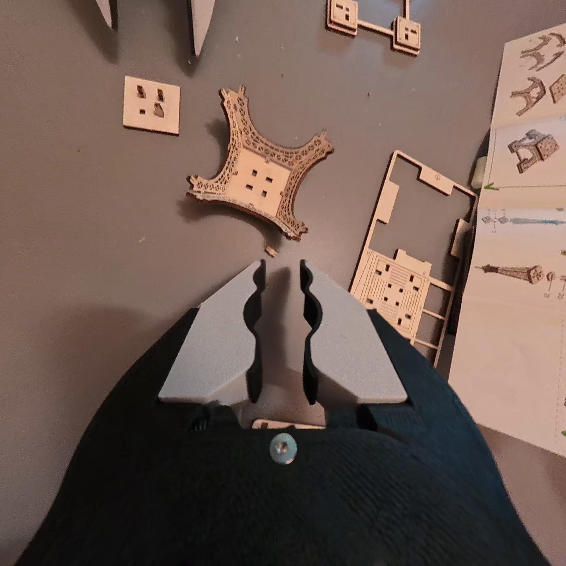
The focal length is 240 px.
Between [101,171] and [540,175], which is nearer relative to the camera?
[101,171]

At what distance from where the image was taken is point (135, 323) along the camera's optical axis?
14.6cm

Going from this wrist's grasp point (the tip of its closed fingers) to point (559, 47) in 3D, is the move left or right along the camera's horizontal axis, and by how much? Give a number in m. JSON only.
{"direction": "right", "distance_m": 0.240}

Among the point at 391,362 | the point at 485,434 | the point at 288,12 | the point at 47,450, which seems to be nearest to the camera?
the point at 391,362

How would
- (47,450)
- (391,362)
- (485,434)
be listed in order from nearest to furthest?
(391,362) < (47,450) < (485,434)

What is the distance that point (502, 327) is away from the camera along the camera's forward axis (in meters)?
0.17

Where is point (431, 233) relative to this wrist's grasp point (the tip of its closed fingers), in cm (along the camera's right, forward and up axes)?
(12.5, 4.7, 2.7)

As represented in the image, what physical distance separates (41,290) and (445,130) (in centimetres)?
32.2

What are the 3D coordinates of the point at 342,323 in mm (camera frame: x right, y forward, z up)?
(22, 87, -15)

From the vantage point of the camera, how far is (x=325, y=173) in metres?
0.18

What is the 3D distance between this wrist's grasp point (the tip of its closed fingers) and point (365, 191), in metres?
0.09

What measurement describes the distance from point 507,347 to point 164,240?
0.24m

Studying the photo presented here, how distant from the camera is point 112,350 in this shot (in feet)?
0.47

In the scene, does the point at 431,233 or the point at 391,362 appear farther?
the point at 431,233

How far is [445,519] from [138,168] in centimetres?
19.9

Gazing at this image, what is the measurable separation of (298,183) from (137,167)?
0.10 meters

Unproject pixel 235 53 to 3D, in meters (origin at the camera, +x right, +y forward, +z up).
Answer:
(-0.034, 0.170, 0.164)

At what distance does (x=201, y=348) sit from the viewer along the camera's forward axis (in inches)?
3.02

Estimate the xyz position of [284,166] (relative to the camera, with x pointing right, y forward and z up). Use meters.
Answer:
(0.001, 0.170, 0.083)

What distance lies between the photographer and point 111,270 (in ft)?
0.47

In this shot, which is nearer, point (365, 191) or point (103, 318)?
point (103, 318)

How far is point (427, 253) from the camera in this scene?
0.649 feet

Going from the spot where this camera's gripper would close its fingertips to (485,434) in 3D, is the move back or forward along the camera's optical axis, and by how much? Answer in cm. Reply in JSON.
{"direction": "forward", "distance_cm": 4.8}

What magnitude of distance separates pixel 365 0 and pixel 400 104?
0.09m

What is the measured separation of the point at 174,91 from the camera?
6.16 inches

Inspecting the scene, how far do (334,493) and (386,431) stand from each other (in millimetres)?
20

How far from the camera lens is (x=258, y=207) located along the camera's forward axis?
16.4 cm
